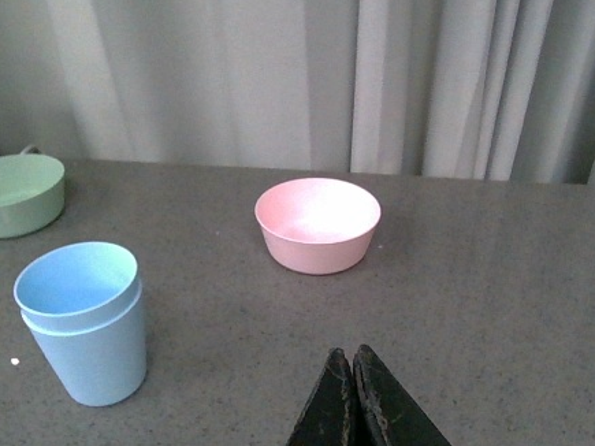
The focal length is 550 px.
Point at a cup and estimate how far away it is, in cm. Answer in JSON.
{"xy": [81, 287], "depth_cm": 39.8}
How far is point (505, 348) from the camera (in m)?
0.44
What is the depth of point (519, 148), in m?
0.66
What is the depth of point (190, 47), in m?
0.65
